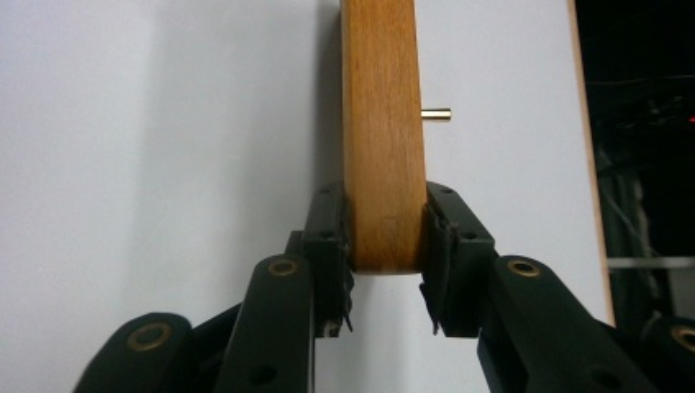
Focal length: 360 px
viewer distance to the block at [381, 123] (cm): 10.0
camera range gap the point at [618, 194] over the point at [40, 369] (cm): 156.3
larger camera distance the point at [486, 282] or the point at [607, 126]: point at [607, 126]
depth to the point at [194, 300] (cm): 16.3
camera-to-point at [645, 249] distance (cm): 170.4
the block at [381, 123] to the point at [486, 282] dist (cm): 5.0
the point at [607, 126] ↔ the point at [585, 285] distance (cm): 168.2
